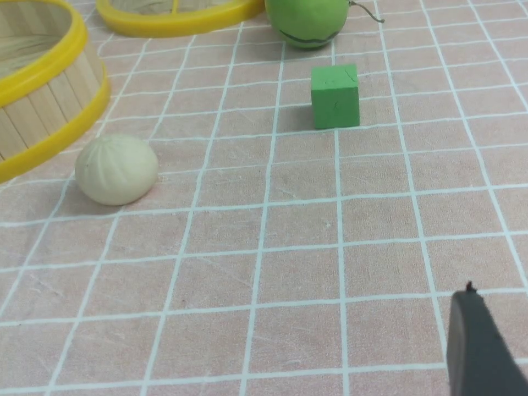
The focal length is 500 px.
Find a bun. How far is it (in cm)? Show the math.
Location: (116, 170)
Edge pixels: (114, 206), (119, 134)
Size in the image = √((119 - 114)² + (206 - 134)²) = 72 px
True size ≈ 4.8 cm
Depth = focal length · true size / size in the image = 500 · 4.8 / 72 = 33.3 cm
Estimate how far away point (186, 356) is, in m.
0.252
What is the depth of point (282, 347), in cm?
25.0
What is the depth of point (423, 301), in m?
0.262
